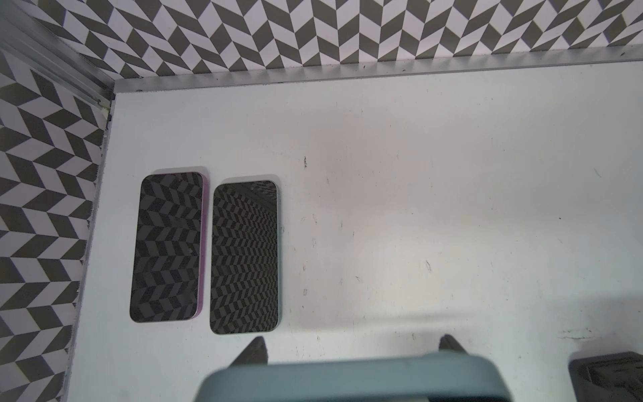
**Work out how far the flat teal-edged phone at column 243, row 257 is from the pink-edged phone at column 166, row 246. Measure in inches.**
3

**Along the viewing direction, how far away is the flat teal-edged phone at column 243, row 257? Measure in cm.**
24

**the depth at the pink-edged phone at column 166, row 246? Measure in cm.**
24

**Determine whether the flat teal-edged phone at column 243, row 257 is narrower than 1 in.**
nope

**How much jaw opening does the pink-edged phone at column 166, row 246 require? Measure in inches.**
3

